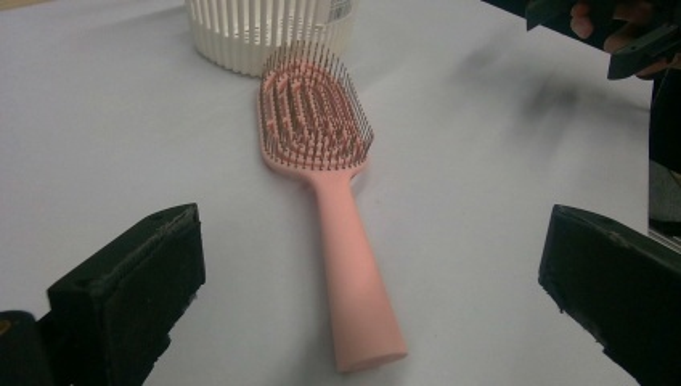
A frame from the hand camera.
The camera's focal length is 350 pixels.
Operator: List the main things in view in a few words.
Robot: Pink hairbrush, white basket, dark gripper jaws, table
Operator: I'd like to know the distance between pixel <132, 356> and the pink hairbrush located at <341, 217>.
Robot: Approximately 5.2 in
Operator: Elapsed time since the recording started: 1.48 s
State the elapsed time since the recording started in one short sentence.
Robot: The elapsed time is 1.48 s.
Operator: what is distance of pixel <301, 177> to the camera
Robot: Approximately 8.3 in
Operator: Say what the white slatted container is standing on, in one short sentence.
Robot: It is standing on a pale table surface.
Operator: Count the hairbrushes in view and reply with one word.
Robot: One
Operator: So is pixel <130, 224> further from the camera than 6 in, would you say?
Robot: Yes
